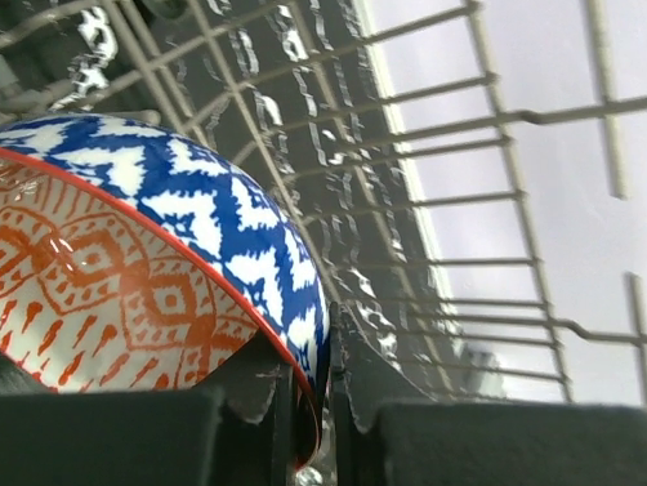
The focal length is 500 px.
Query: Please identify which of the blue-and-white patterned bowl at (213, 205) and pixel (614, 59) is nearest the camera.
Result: blue-and-white patterned bowl at (213, 205)
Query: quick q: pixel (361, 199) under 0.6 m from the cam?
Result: yes
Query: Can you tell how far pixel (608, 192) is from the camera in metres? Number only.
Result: 0.505
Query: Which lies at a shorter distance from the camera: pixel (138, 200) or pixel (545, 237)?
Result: pixel (138, 200)
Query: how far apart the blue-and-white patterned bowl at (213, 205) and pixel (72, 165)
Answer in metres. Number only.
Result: 0.025
